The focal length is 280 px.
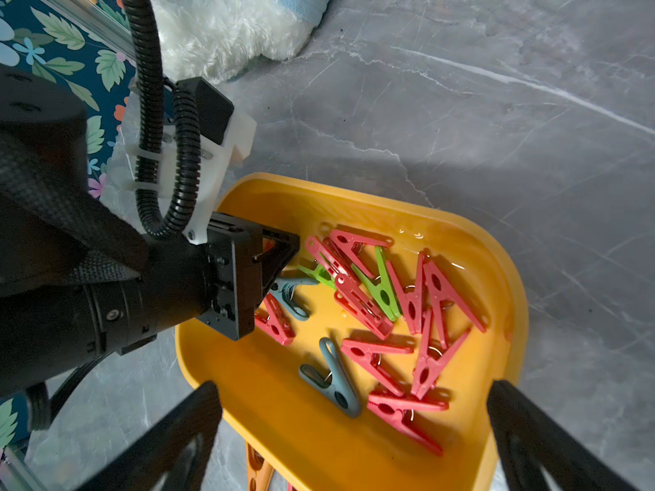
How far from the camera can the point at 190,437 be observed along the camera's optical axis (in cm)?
8.8

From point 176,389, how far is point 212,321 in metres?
0.208

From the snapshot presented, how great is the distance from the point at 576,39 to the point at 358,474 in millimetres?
316

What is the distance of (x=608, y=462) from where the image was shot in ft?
0.459

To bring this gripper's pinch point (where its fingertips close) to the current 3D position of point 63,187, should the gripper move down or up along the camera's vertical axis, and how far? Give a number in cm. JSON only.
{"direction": "up", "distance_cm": 6.5}

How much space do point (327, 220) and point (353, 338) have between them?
95 millimetres

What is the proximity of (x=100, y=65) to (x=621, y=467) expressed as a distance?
32.96 inches

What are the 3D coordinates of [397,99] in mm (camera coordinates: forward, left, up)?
(250, -67, 127)

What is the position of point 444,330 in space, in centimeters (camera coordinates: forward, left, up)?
(18.5, -8.1, -5.5)

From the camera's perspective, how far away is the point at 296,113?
0.316 meters

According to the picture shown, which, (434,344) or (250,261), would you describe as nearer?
(250,261)

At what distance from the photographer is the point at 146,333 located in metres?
0.145

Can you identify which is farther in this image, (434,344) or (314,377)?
(314,377)

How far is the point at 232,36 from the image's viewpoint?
0.866ft

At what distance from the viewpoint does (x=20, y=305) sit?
110mm

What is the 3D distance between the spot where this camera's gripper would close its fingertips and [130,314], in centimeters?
10.7

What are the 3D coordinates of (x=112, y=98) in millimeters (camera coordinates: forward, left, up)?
(570, 423, 272)

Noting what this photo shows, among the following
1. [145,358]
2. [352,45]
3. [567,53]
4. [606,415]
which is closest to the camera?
[606,415]

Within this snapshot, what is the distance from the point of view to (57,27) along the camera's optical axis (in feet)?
1.649

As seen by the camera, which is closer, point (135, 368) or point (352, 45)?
point (352, 45)

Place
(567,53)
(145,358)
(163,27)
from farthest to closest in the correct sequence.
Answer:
(145,358) → (163,27) → (567,53)

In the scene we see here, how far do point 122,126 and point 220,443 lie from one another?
1.783ft

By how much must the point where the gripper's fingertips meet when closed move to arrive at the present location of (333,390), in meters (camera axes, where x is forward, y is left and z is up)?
(0.113, 0.002, -0.053)

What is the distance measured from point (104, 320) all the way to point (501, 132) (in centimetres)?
26.3

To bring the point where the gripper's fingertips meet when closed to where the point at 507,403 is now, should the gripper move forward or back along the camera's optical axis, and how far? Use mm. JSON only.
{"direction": "back", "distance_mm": 19}

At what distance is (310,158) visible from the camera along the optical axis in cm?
29.1

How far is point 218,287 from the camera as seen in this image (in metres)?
0.172
